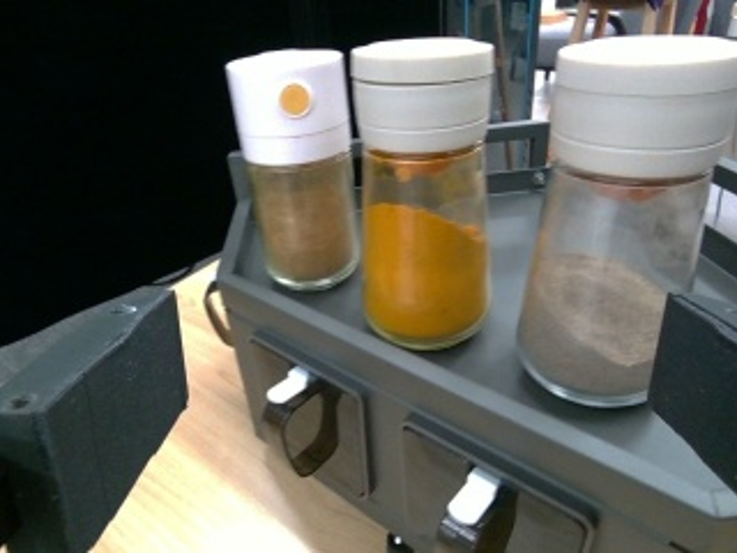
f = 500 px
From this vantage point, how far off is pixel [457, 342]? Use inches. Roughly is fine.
10
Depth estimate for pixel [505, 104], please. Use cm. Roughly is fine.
236
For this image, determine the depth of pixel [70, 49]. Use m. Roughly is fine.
1.01
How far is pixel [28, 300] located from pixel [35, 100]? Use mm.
449
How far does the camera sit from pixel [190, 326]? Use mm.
529
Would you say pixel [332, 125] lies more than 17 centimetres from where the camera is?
yes
